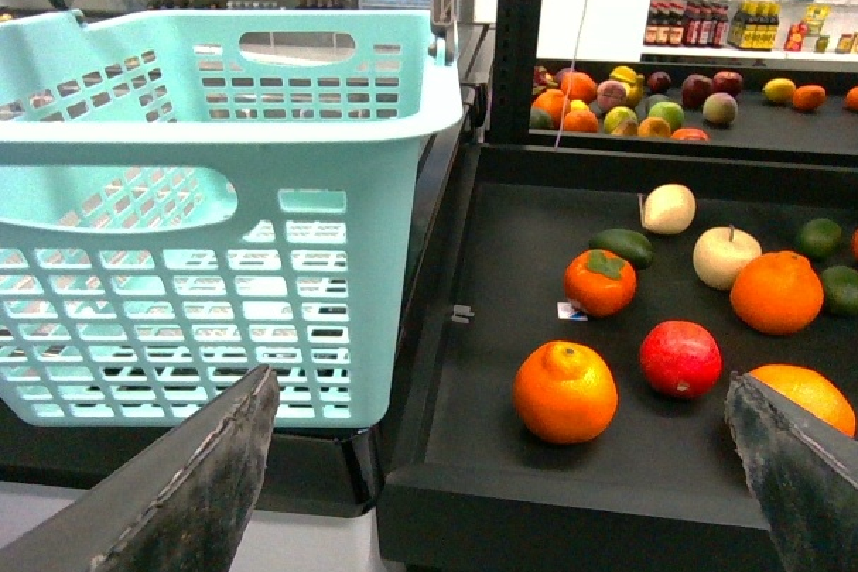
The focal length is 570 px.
The orange near x=563, y=390 sits, compared with the basket near x=180, y=256, to the right in the photo.
The vertical direction in the image that takes the gripper away from the orange near x=563, y=390 is up.
the orange near x=563, y=390 is the destination; in depth from the camera, the basket near x=180, y=256 goes farther
Looking at the image, the orange near x=563, y=390 is positioned relative to the basket near x=180, y=256 in this vertical direction: down.
